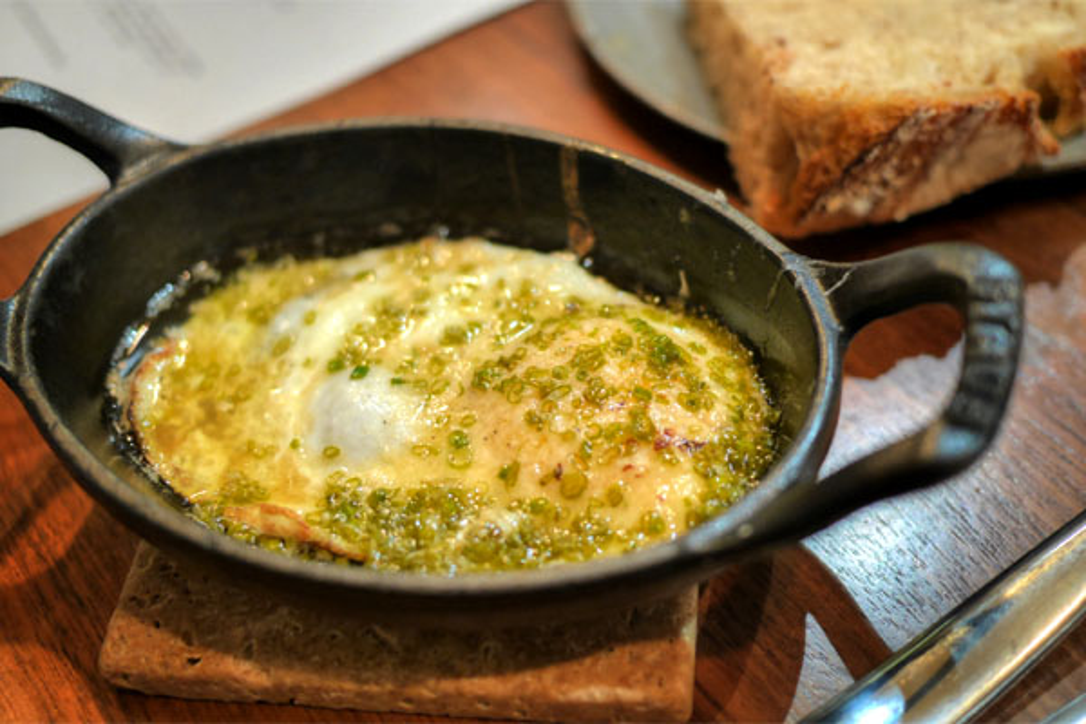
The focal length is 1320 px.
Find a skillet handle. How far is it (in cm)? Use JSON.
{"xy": [954, 422], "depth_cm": 20.6}
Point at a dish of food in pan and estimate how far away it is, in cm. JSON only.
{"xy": [447, 408], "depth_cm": 26.3}
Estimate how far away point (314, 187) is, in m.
0.306
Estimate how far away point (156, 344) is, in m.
0.289
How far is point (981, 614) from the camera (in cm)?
23.6
